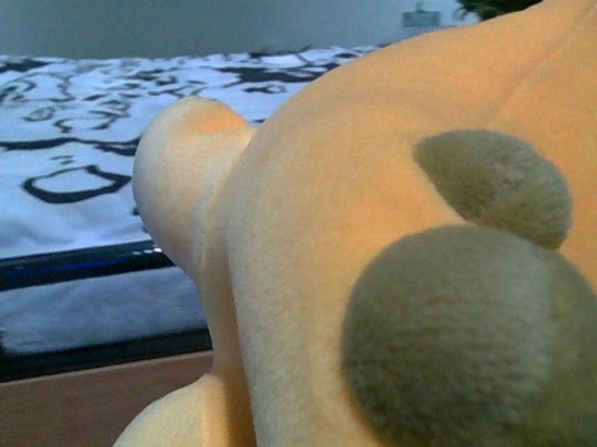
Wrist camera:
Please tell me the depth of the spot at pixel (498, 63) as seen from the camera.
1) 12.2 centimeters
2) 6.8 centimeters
1
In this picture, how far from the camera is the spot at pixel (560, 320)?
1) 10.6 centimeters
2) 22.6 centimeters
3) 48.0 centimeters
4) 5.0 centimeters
4
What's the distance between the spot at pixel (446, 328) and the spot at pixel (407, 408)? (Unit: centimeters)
0.8 centimeters
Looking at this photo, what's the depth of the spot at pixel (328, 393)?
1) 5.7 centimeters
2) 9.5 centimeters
1
